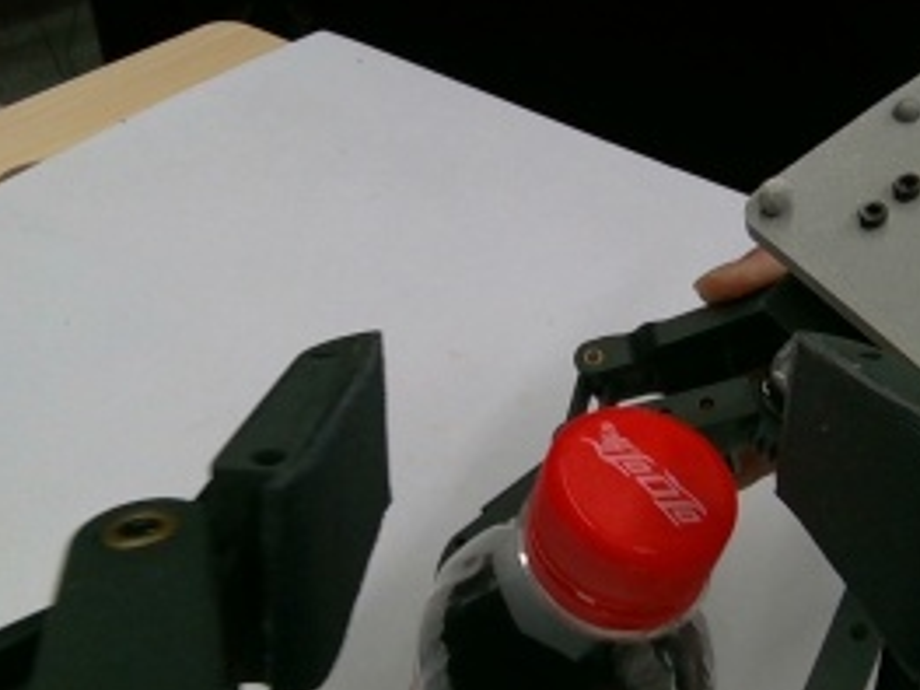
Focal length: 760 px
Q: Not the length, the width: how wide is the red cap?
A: 0.029 m.
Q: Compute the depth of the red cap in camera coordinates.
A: 0.114 m.
